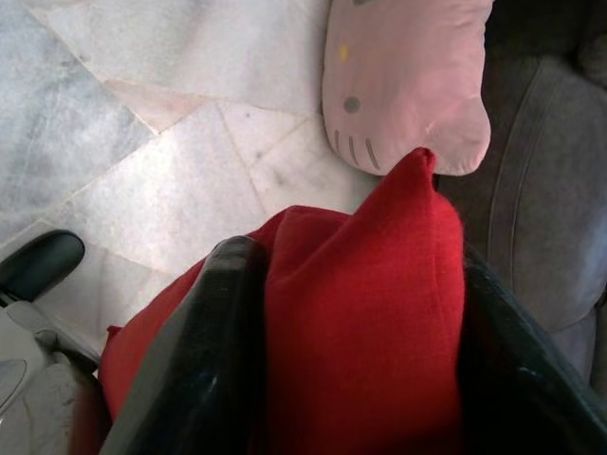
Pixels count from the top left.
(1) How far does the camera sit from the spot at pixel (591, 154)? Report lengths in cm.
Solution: 64.1cm
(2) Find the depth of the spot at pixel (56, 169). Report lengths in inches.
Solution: 21.6in
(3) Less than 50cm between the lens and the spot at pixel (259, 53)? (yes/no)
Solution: no
